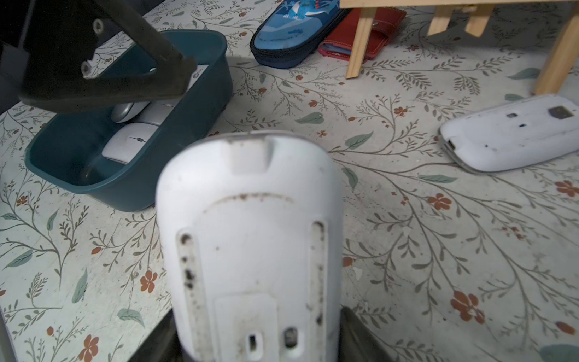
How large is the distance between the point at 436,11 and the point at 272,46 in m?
0.18

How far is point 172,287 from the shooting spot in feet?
0.20

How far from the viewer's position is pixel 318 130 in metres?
0.28

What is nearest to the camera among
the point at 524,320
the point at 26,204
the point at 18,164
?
the point at 524,320

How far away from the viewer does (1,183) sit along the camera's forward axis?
304mm

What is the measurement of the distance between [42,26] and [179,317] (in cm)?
13.1

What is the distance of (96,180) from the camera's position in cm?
27.5

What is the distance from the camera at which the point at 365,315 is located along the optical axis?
0.18 meters

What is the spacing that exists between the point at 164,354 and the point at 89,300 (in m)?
0.21

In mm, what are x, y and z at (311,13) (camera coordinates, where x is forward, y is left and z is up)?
(350, -30, 224)

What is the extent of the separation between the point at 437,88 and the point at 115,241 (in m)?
0.39

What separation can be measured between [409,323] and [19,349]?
32.6 cm

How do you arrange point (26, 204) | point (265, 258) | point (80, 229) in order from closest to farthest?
point (265, 258) → point (80, 229) → point (26, 204)

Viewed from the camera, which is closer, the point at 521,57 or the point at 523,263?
the point at 523,263

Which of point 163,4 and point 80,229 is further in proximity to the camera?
point 163,4

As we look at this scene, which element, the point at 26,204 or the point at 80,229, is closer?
the point at 80,229

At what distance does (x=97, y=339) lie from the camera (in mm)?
183

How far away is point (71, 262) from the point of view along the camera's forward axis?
0.22 meters

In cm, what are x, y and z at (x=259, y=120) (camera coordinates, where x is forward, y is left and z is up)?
(30.2, 4.0, 7.3)

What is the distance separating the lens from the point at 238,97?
334 mm

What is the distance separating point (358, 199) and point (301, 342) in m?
0.17

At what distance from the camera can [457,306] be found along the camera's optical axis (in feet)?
0.58

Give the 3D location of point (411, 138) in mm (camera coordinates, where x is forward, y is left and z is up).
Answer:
(258, -122, 41)
